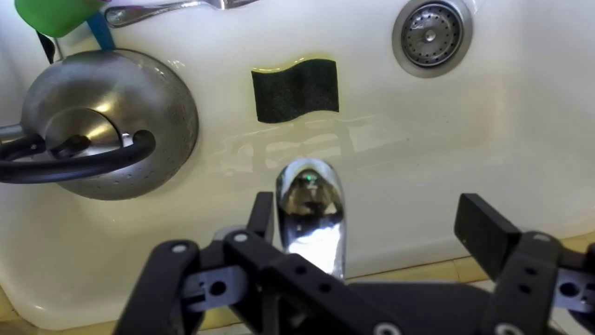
> Distance from the sink at x=419, y=200 to point x=298, y=285?
A. 91.7 cm B. 43.0 cm
B
> how far away is point x=431, y=170 from point x=291, y=278
A. 79.1 cm B. 48.1 cm
B
> Judging from the image, how far is point x=384, y=44 from point x=358, y=188?
A. 11.0 cm B. 21.3 cm C. 41.0 cm
B
> Estimate the true distance between point x=132, y=312 and point x=370, y=142.
A. 32.9 cm B. 16.5 cm C. 46.3 cm D. 23.3 cm
C
